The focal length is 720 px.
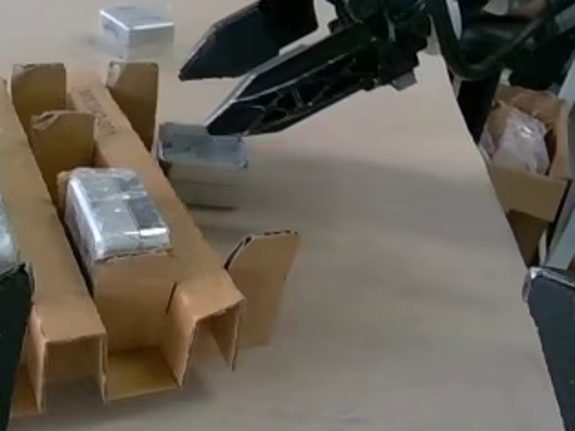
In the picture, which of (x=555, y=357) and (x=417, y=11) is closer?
(x=555, y=357)

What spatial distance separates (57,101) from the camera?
11.84 inches

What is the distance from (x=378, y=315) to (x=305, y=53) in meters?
0.111

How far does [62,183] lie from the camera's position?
9.24 inches

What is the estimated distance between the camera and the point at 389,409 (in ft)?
0.791

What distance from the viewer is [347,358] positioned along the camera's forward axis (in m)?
0.258

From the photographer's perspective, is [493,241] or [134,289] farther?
[493,241]

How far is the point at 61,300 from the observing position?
0.652ft

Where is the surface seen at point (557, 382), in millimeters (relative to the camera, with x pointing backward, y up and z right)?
(-98, -22, 35)

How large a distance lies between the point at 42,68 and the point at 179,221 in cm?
11.2

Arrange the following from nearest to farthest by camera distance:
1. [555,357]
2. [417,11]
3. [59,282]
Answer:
[555,357]
[59,282]
[417,11]

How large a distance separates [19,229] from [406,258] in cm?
17.1

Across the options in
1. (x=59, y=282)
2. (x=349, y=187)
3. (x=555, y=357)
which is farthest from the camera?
(x=349, y=187)

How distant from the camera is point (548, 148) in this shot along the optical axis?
4.982 feet

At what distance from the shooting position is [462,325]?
0.288m

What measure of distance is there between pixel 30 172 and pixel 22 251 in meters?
0.048

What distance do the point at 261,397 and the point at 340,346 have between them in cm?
4.2

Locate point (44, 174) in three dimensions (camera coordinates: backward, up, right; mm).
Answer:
(-273, 16, -95)

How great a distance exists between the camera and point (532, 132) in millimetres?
1480

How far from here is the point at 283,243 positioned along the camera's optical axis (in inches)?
9.11

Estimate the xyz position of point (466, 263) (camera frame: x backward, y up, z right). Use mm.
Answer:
(-328, -22, 79)

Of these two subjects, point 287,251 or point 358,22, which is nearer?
point 287,251

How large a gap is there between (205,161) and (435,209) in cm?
12.1
